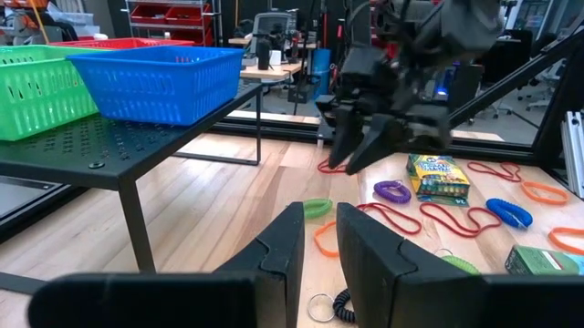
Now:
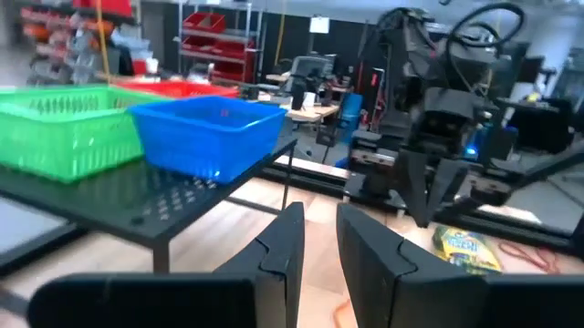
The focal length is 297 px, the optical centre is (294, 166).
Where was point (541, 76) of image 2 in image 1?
[502, 9]
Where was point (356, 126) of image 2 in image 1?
[327, 81]
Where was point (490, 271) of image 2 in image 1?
[460, 185]
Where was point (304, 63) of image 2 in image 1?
[265, 20]
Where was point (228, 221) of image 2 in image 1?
[205, 178]
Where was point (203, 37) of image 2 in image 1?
[154, 5]
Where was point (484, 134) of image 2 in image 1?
[452, 73]
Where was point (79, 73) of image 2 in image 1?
hidden
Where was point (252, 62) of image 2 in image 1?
[211, 27]
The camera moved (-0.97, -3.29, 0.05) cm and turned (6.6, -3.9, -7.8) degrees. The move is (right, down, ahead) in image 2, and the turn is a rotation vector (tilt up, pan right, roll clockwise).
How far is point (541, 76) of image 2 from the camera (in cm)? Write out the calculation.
Same point in image 1: (502, 9)
Lens distortion: small
Corrected for the turn = (502, 9) rotated by (-6.6, 3.9, 7.8) degrees = (540, 74)
Disparity in y = 74 - 76 = -2 px, too small to triangulate
Depth by eye: about 340.1 cm
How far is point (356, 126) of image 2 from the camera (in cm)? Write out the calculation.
Same point in image 1: (327, 81)
Lens distortion: small
Corrected for the turn = (327, 81) rotated by (-6.6, 3.9, 7.8) degrees = (355, 123)
Disparity in y = 123 - 126 = -3 px, too small to triangulate
Depth by eye: about 363.2 cm
